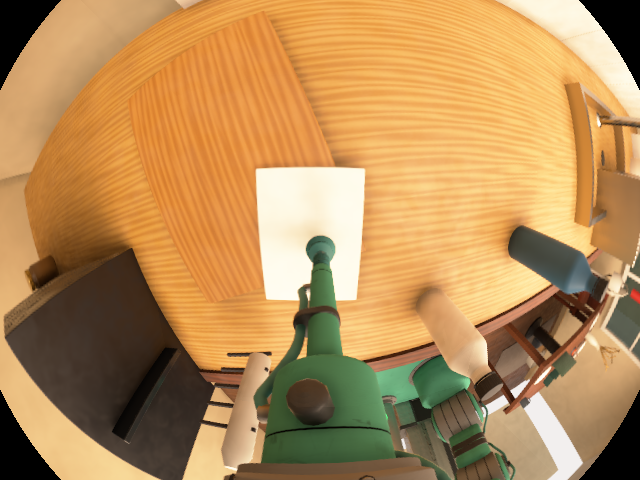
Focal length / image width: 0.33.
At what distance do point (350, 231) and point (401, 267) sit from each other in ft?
0.358

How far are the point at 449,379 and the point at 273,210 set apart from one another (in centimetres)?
56.7

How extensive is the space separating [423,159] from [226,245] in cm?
29.5

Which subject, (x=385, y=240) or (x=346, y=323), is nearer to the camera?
(x=385, y=240)

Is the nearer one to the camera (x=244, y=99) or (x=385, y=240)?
(x=244, y=99)

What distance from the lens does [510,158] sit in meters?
0.245

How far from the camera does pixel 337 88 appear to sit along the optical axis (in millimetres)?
225

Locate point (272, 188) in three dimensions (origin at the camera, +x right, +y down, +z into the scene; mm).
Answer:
(-56, -61, 243)

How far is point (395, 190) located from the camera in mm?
268

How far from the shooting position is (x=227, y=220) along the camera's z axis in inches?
10.26

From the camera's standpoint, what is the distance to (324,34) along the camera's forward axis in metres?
0.195

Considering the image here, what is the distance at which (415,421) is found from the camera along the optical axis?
1.517 ft

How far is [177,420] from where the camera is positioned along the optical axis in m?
0.247

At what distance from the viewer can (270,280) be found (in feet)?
0.924

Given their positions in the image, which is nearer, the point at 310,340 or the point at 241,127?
the point at 310,340

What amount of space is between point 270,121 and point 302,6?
8.24 inches

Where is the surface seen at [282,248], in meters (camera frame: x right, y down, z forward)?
(-0.048, 0.011, 0.267)

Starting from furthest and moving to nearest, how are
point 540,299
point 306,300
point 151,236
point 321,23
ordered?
1. point 540,299
2. point 151,236
3. point 321,23
4. point 306,300

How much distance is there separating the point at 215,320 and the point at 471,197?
0.481 meters

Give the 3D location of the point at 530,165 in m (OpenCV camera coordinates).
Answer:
(0.402, -0.142, 0.245)

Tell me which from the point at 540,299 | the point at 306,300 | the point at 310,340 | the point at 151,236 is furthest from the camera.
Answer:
the point at 540,299

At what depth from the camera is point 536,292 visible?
340 mm

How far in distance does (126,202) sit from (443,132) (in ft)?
1.731
